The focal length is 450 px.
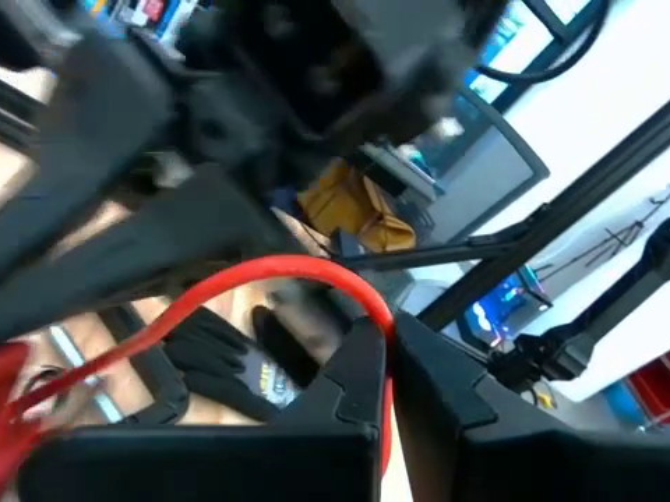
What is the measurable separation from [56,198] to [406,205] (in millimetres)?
1358

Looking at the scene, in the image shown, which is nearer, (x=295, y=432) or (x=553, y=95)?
(x=295, y=432)

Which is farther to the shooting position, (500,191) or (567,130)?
(567,130)

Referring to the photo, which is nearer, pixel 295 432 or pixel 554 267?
pixel 295 432

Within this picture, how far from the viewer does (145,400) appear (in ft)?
1.207

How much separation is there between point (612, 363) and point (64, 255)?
3884 millimetres

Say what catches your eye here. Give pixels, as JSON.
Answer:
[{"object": "red cord", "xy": [250, 268]}]

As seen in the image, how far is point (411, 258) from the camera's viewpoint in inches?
23.17

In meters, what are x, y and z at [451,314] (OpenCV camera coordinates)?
(0.167, 0.092, 0.649)

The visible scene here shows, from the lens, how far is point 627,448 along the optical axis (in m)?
0.033

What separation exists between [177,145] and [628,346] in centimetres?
379.2

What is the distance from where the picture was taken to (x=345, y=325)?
155 mm

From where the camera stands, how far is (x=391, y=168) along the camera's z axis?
36.33 inches

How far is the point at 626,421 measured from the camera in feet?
11.263

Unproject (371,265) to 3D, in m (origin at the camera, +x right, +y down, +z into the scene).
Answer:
(0.048, 0.019, 0.592)

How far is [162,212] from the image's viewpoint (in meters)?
0.114

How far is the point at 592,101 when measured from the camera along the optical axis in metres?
2.932

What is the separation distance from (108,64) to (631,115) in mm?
3340
